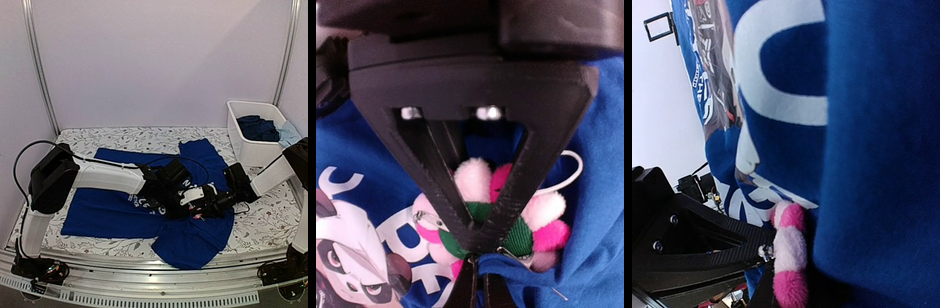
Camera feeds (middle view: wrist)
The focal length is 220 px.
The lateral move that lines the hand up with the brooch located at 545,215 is 25mm to the right.
